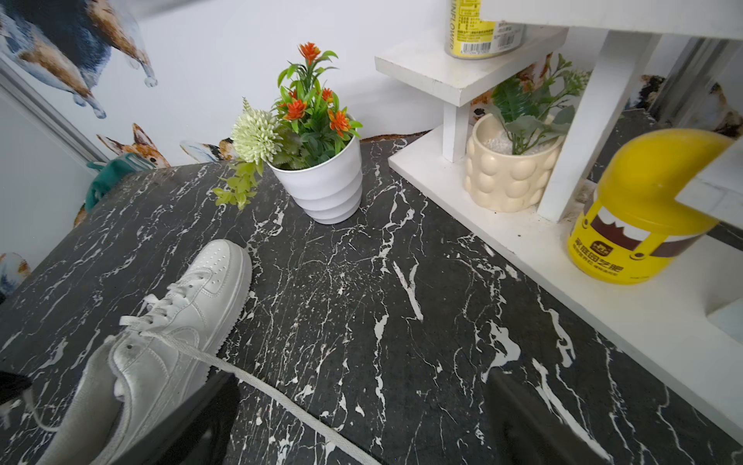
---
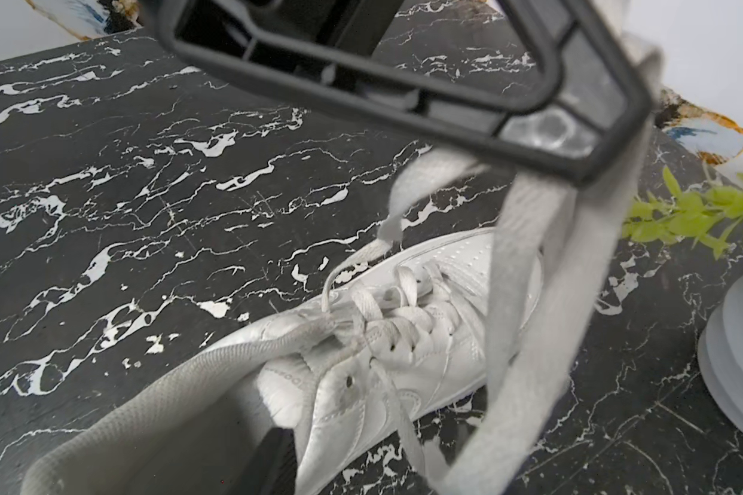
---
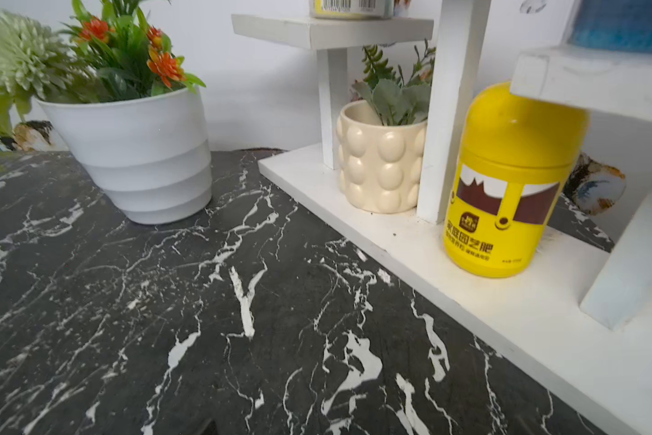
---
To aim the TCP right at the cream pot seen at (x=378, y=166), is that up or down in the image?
up
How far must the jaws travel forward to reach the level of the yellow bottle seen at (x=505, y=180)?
roughly 0.129 metres
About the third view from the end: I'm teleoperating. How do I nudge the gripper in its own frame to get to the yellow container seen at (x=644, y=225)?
right by 0.211 metres, up by 0.008 metres and forward by 0.116 metres
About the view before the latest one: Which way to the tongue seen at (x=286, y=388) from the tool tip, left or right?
left
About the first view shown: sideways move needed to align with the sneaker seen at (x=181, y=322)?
left by 0.195 metres
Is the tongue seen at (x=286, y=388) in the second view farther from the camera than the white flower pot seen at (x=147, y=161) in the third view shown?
no
